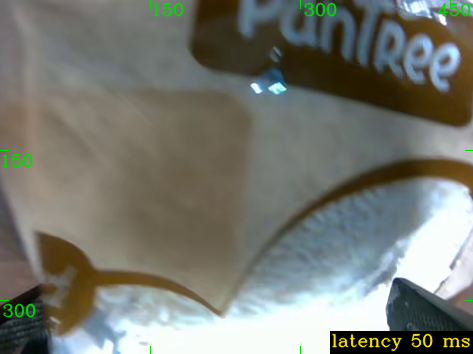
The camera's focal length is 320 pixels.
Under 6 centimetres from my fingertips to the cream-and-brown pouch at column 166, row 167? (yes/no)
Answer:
yes
